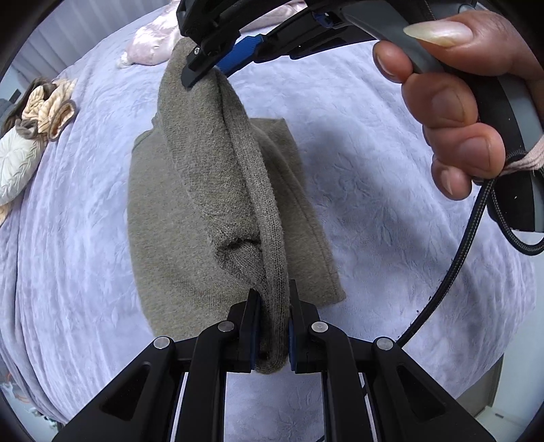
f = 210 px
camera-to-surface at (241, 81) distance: 29 centimetres
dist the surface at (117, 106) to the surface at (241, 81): 31 centimetres
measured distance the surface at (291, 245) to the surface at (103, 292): 31 centimetres
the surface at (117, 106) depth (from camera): 32 centimetres
